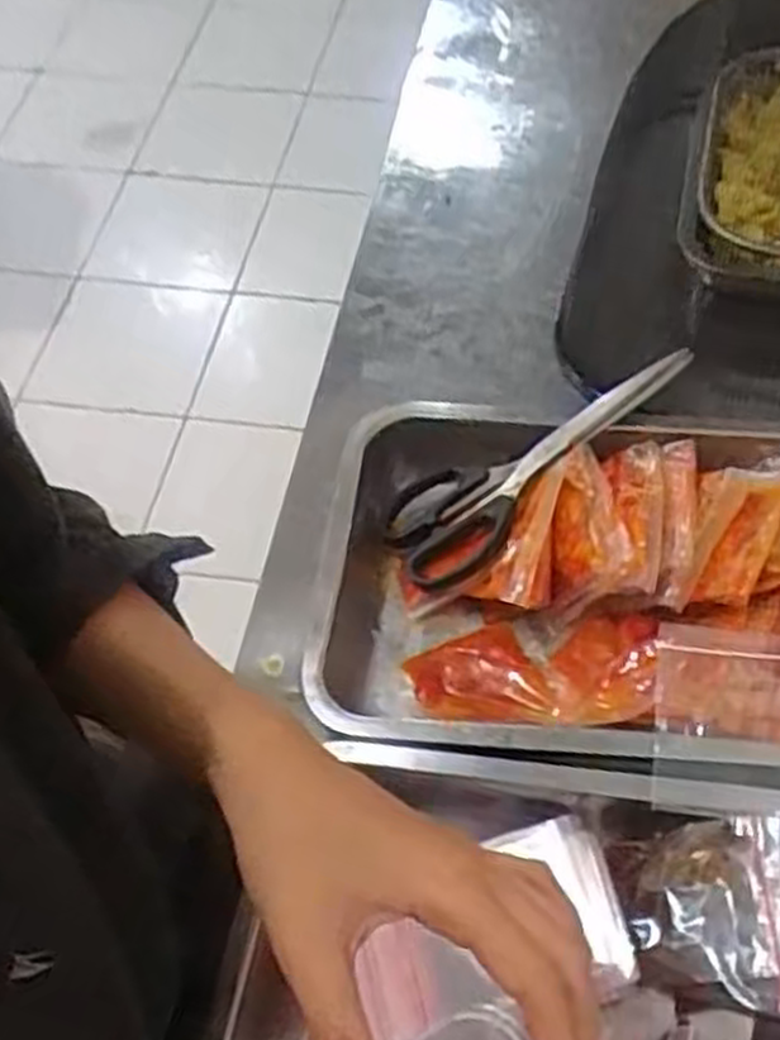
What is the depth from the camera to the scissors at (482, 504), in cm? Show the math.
Edge pixels: (421, 603), (679, 349)
True span parallel to the image plane ~ 20.5 cm
Span in the image = sqrt((679 - 421)**2 + (603 - 349)**2) = 362 px
Focal length ~ 990 px
Depth = focal length * true span / span in the image = 990 * 20.5 / 362 = 56.1 cm
